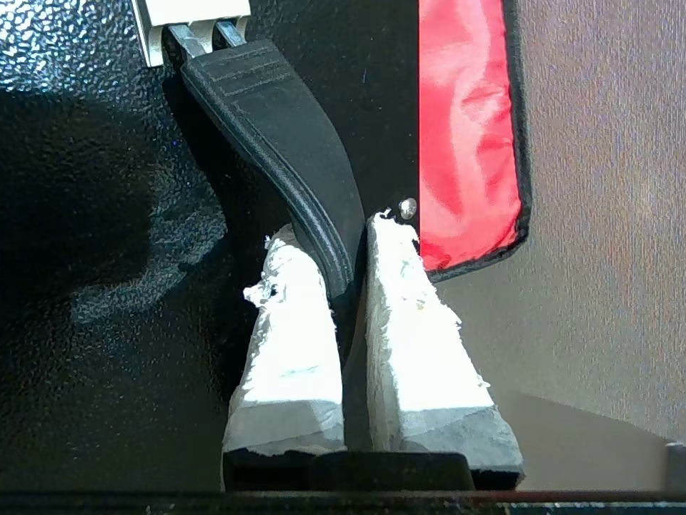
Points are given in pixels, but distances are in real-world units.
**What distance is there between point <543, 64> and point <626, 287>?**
Approximately 16.1cm.

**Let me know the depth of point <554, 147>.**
It's about 33.3cm away.

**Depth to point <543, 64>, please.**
Close to 31.9cm.

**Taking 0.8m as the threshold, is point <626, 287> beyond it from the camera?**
no

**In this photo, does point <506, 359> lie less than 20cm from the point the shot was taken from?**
no

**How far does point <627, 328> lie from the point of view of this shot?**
Point <627, 328> sits about 34.0cm away.

